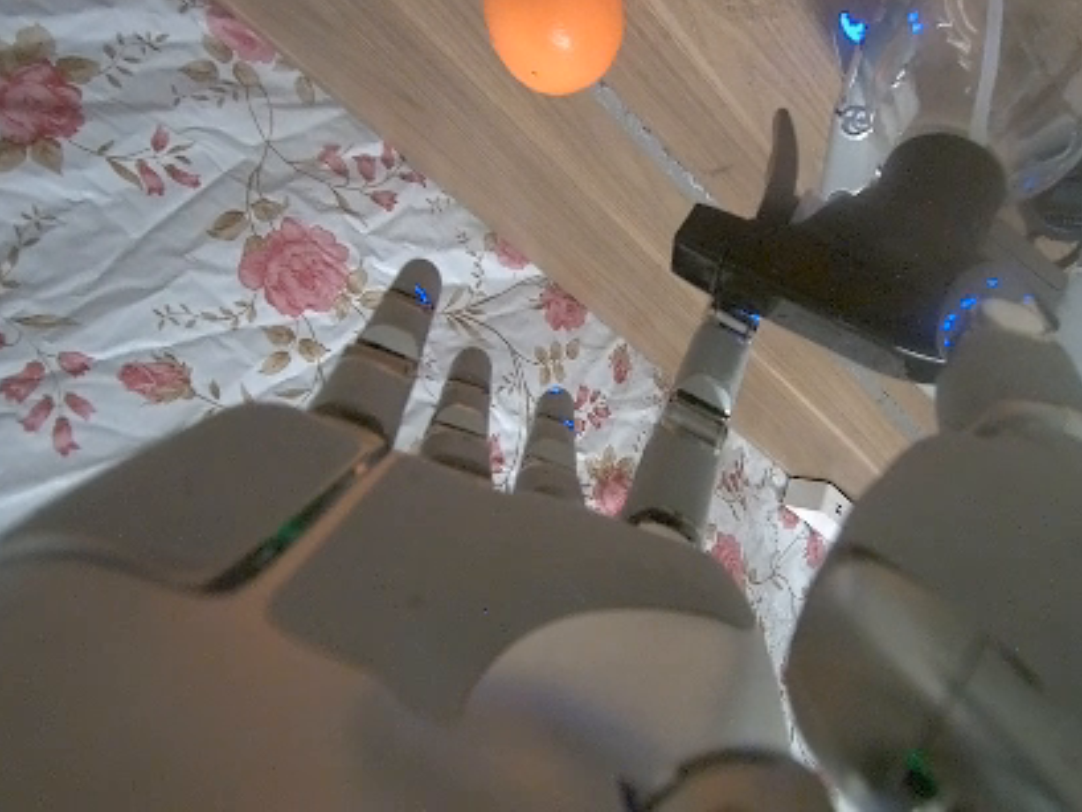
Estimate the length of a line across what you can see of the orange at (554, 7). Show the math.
Real span ≈ 6.7 cm
Opposite edges: (485, 7), (620, 7)
Span in the image = 620 − 485 = 135 px
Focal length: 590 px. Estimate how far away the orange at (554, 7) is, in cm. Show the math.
Distance = focal length × real span / span in the image = 590 × 6.7 / 135 = 29.3 cm
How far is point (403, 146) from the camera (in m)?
0.550
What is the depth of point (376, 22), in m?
0.427
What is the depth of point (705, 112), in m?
0.379
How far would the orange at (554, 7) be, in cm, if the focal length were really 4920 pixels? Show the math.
Distance = focal length × real span / span in the image = 4920 × 6.7 / 135 = 244.2 cm
